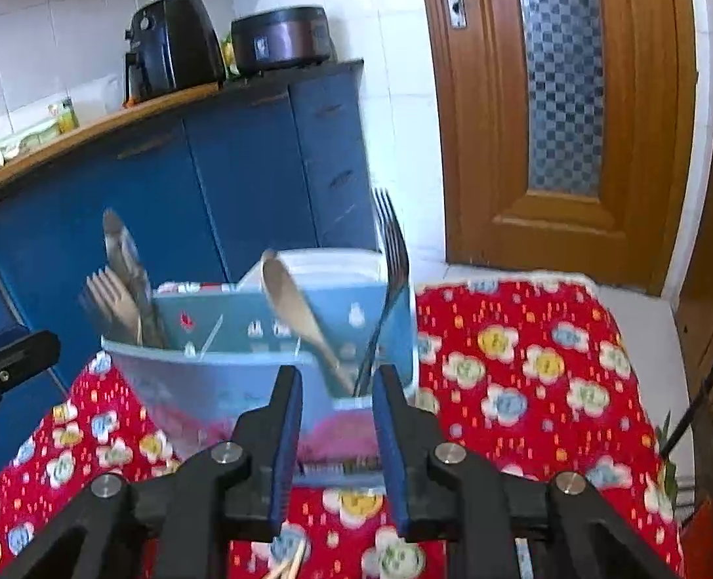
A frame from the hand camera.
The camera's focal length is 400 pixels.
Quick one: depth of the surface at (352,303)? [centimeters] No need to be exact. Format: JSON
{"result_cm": 25}
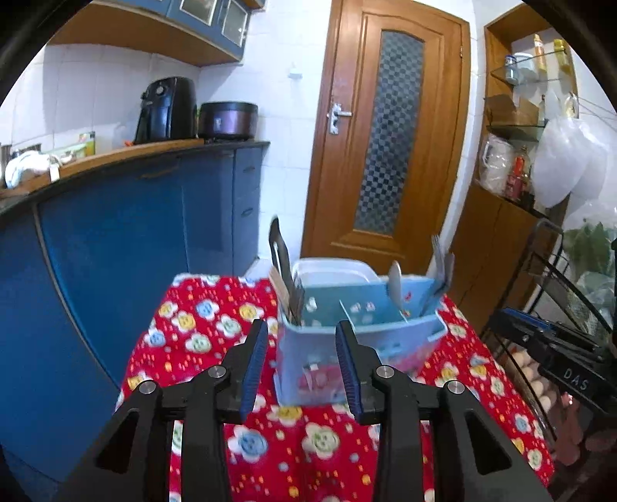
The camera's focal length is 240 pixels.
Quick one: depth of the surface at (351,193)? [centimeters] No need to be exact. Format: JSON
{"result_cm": 132}
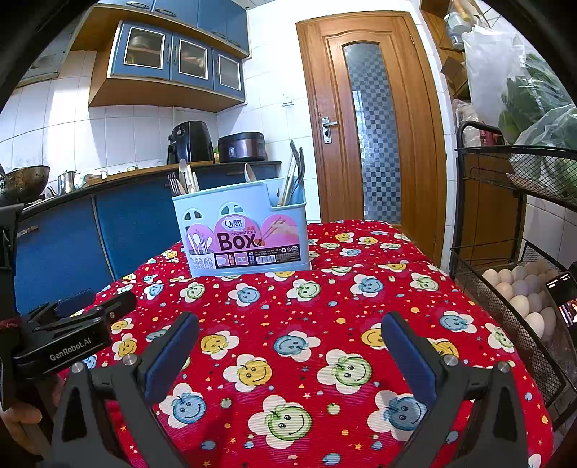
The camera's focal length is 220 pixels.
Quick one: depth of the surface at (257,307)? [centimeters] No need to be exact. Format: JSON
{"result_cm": 25}
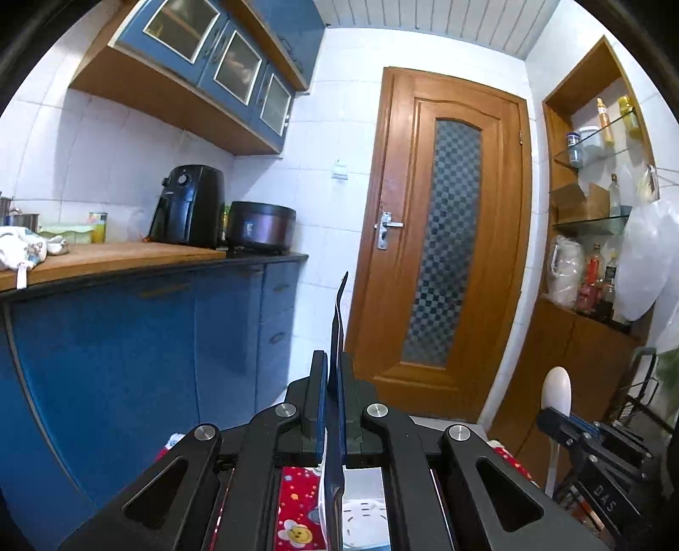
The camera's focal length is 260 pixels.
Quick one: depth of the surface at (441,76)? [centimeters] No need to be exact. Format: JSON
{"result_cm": 101}
